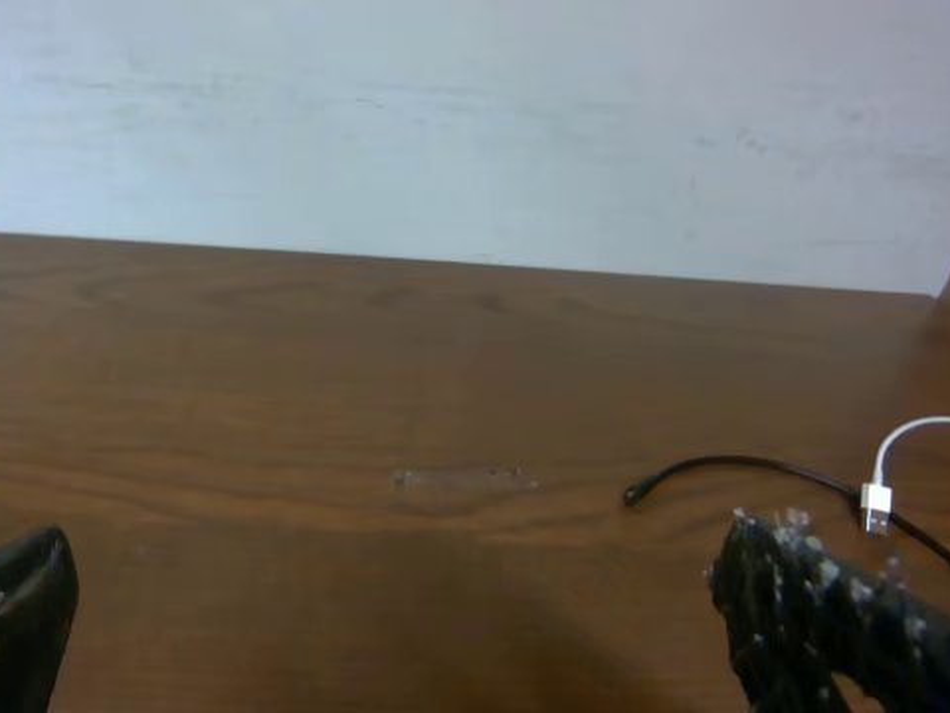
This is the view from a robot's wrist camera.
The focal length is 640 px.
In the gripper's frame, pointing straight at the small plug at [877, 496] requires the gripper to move down.
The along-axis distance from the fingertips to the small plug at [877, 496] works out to 216 millimeters.
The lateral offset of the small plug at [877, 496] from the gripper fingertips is 271 millimeters right.
